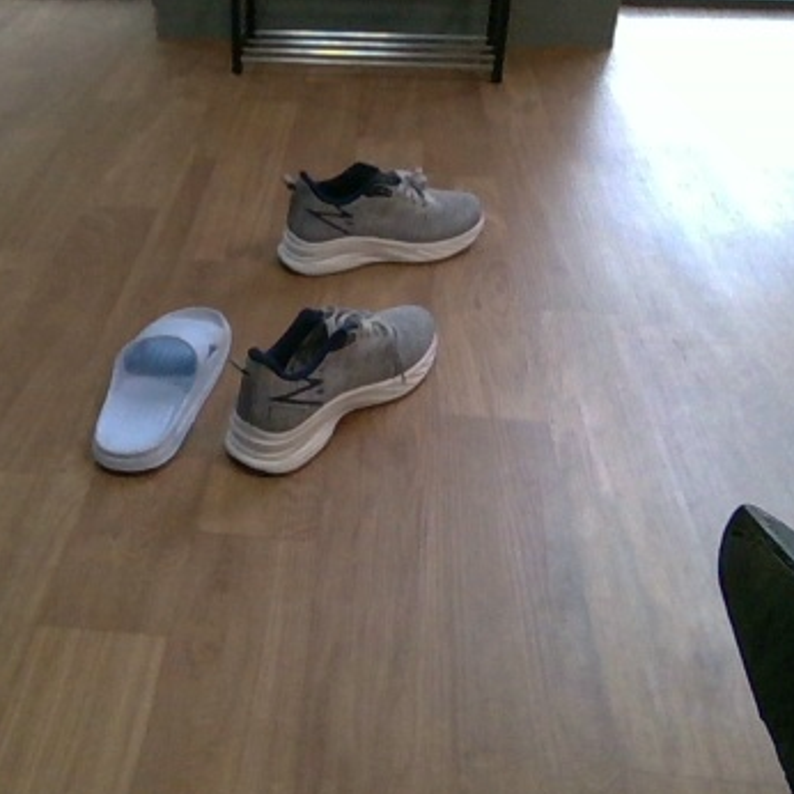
true width of the sneaker located at (343, 359) - 0.100 m.
